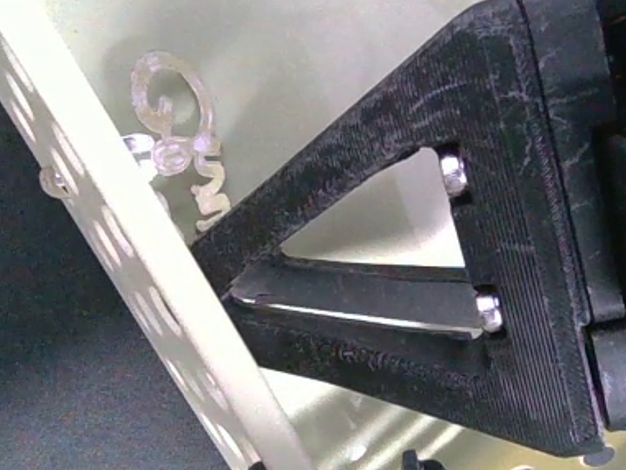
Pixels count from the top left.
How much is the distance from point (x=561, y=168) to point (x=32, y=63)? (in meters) About 0.067 meters.
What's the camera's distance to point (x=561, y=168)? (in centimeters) About 8.2 centimeters.
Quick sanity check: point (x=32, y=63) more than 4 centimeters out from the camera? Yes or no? Yes.
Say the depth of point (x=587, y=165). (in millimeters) About 81 millimeters.
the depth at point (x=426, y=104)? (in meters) About 0.086 meters.
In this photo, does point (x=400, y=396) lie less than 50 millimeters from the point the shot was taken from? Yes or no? No.
